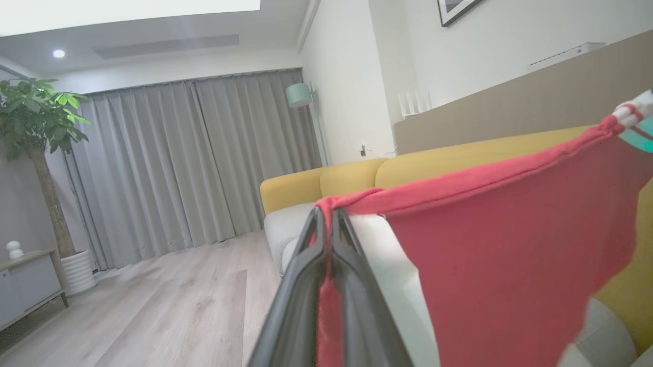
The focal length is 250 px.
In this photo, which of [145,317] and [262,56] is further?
[262,56]

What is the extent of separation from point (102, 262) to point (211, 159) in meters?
1.741

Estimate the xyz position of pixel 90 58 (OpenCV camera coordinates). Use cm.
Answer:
(-256.1, -148.9, 257.1)

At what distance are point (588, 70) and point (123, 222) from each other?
3.895m

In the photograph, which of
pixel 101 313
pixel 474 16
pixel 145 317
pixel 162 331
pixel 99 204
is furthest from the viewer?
pixel 99 204

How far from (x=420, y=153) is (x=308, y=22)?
92.60 inches

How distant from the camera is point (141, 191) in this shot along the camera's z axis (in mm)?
2912

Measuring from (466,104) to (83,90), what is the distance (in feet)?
12.351

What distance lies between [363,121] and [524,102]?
4.195 ft

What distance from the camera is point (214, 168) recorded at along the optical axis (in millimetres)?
3134

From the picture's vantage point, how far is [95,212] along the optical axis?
2785 millimetres

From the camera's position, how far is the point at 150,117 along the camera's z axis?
9.540 feet

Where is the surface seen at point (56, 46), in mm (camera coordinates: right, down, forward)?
(-2614, -1454, 2240)

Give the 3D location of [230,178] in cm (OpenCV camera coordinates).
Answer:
(-122.8, -21.4, 319.9)

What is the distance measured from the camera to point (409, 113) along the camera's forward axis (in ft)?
5.505

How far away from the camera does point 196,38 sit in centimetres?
274.7

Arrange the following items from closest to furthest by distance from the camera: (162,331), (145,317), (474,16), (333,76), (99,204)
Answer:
(474,16), (162,331), (145,317), (333,76), (99,204)

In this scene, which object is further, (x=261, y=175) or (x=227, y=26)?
(x=261, y=175)

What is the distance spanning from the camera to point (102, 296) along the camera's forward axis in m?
2.001

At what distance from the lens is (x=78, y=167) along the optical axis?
271.4 centimetres

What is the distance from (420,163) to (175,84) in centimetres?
316.0

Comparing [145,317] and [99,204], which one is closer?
[145,317]

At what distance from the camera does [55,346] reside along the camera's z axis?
4.378 ft
